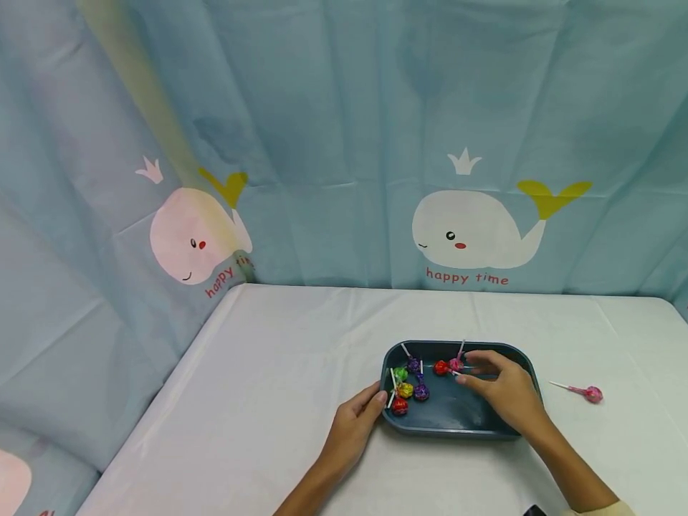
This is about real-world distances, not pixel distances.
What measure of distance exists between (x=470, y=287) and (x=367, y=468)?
0.44 meters

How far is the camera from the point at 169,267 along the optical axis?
674 millimetres

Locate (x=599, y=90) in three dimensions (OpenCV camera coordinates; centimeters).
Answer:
(34.7, -25.6, 40.6)

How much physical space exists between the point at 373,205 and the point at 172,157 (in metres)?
0.38

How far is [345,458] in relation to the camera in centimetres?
43.6

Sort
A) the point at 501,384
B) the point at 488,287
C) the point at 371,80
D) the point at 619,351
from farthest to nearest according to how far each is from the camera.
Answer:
1. the point at 488,287
2. the point at 619,351
3. the point at 371,80
4. the point at 501,384

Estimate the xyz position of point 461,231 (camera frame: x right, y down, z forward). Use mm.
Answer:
(230, -59, 627)

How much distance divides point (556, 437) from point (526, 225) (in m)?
0.38

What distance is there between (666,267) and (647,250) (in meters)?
0.08

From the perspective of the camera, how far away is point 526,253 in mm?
627

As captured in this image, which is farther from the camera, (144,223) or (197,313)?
(197,313)

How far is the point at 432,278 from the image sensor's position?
2.450 feet

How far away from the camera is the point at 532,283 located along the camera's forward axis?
69.0 centimetres

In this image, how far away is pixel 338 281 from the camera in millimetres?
802

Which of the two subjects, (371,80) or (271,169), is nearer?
(371,80)

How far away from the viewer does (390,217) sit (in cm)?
64.1

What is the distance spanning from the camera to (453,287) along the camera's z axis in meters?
0.74

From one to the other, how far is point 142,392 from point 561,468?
0.63m

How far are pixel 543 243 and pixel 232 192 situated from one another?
0.61 metres

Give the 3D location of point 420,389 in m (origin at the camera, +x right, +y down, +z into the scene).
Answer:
(0.127, 0.244, 0.543)

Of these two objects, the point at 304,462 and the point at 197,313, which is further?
the point at 197,313

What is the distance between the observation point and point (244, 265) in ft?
2.86

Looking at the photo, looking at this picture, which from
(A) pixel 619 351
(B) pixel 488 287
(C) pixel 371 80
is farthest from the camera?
(B) pixel 488 287
